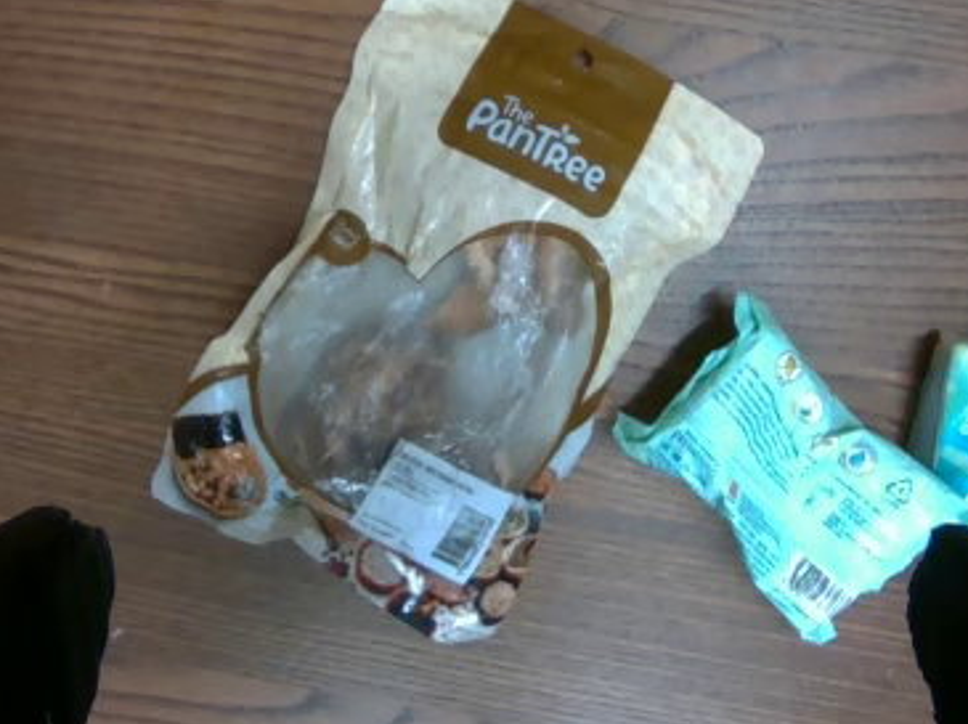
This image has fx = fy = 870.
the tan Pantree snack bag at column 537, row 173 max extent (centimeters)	21.7
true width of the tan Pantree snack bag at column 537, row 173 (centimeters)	12.9
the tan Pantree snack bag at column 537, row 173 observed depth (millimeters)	305
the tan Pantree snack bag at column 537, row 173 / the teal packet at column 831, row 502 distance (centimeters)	15.9
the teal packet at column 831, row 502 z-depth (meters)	0.310
